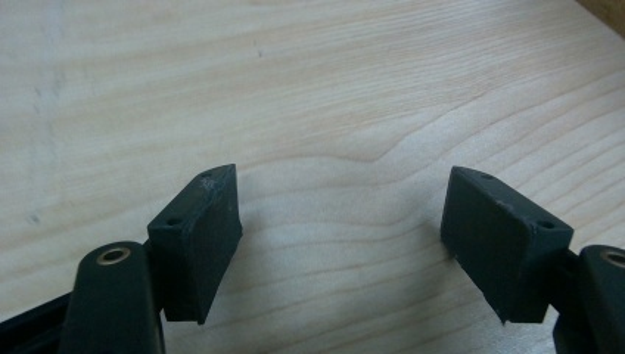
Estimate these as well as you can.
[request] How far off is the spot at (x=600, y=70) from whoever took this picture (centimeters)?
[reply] 13.8 centimeters.
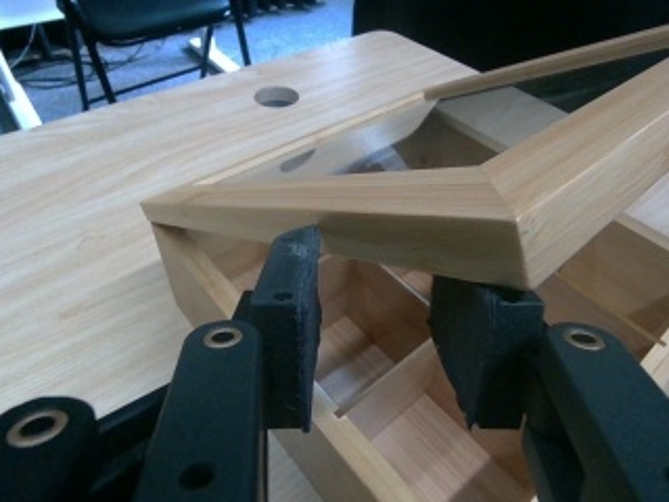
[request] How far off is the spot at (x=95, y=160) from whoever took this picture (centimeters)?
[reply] 41.0 centimeters.
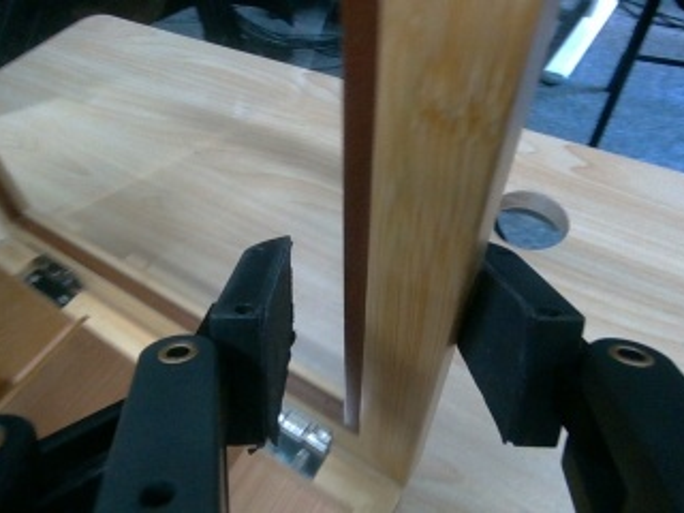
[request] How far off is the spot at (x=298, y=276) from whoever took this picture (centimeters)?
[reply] 29.3 centimeters.
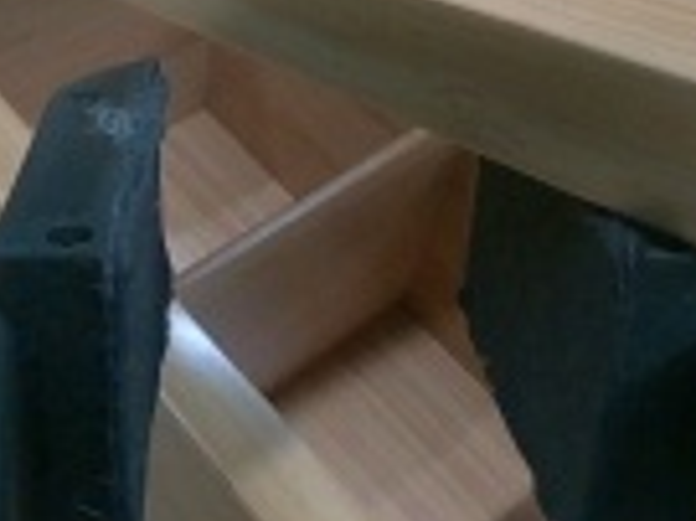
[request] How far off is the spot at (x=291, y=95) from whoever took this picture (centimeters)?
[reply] 25.1 centimeters.
